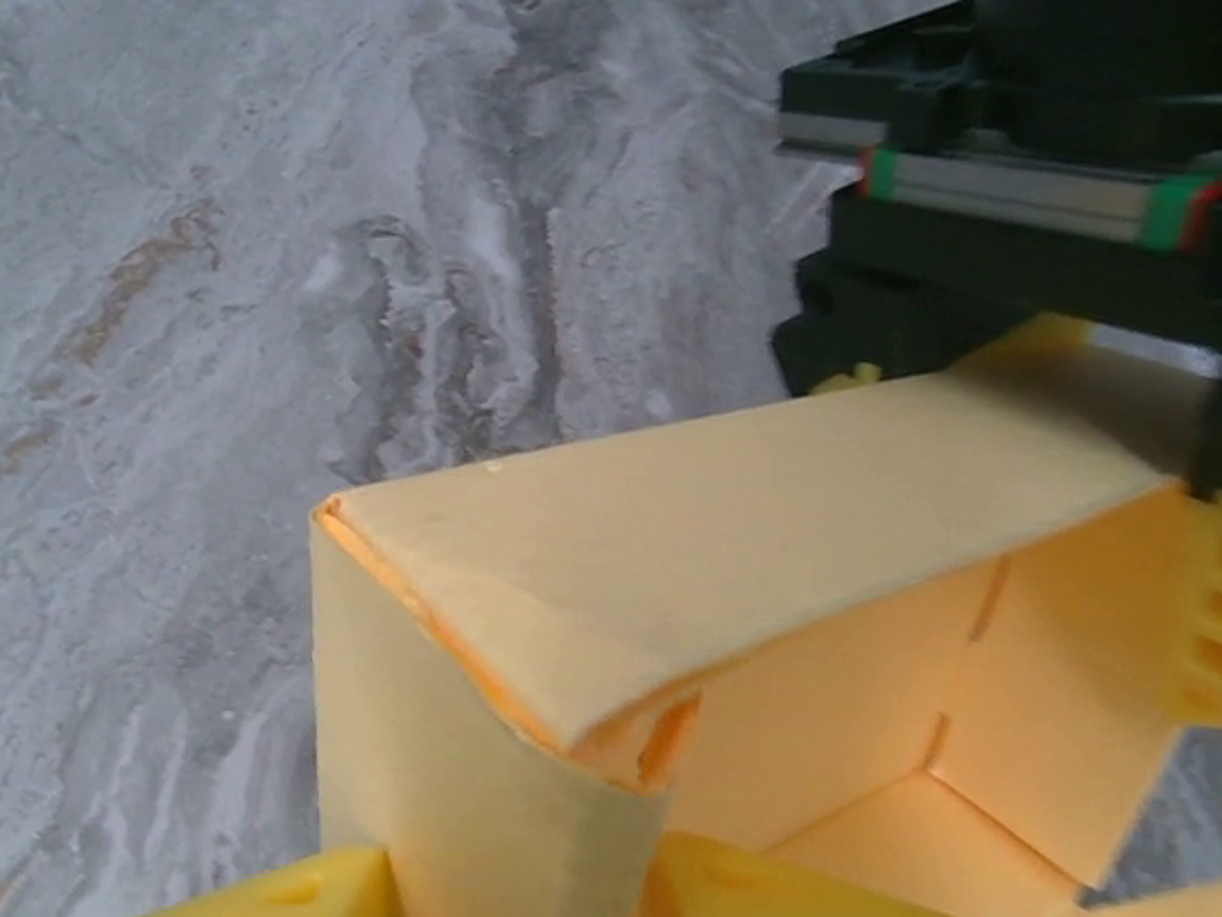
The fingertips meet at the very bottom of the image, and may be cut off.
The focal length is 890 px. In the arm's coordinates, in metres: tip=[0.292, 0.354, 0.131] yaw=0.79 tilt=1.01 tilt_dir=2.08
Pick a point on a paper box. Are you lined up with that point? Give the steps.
Paper box: pixel (795, 521)
Where the gripper would land if lowered straight down: (513, 879)
Error right in the picture ≈ 0.014 m
Error up in the picture ≈ 0.027 m
Picture right, in the arm's axes = (cos(yaw), sin(yaw)) = (cos(0.79), sin(0.79)) = (0.704, 0.710)
Picture up, in the arm's axes = (-sin(yaw), cos(yaw)) = (-0.710, 0.704)
Move = error right * picture right + error up * picture up = 0.014 * (0.704, 0.710) + 0.027 * (-0.710, 0.704) = (-0.009, 0.029) m
New position = tip + move = (0.292, 0.354) + (-0.009, 0.029) = (0.283, 0.383) m
Length of the move = sqrt((-0.009)^2 + 0.029^2) = 0.030 m
Lined up (within 0.02 m)? 0.030 >= 0.02, so no
